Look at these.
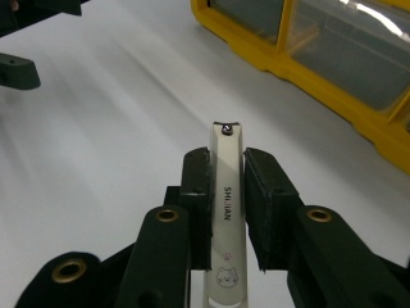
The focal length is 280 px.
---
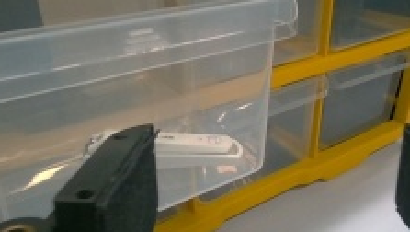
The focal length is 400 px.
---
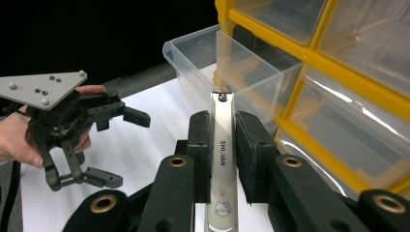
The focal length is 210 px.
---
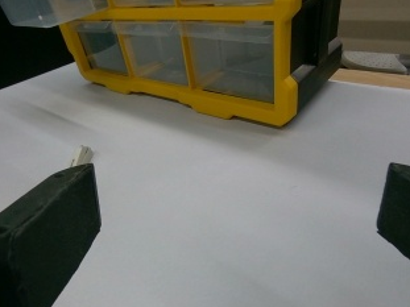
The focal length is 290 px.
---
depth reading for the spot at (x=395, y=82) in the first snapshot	20.3 cm.
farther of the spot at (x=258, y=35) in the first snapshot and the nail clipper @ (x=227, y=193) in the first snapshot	The spot at (x=258, y=35) in the first snapshot.
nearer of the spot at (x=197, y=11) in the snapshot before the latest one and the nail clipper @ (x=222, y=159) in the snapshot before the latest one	The nail clipper @ (x=222, y=159) in the snapshot before the latest one.
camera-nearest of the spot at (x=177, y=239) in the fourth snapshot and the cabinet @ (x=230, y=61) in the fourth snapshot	The spot at (x=177, y=239) in the fourth snapshot.
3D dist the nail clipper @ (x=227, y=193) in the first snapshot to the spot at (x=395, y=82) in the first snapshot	18.9 cm.
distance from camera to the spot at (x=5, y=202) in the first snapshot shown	24.2 cm.
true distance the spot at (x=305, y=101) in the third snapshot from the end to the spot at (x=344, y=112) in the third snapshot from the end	7.8 cm.
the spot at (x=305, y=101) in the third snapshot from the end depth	29.6 cm.
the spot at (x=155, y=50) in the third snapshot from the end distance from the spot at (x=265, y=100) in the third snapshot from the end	6.0 cm.
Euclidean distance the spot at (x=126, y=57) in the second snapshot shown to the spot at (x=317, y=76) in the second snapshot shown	21.5 cm.
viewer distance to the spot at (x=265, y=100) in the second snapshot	16.6 cm.
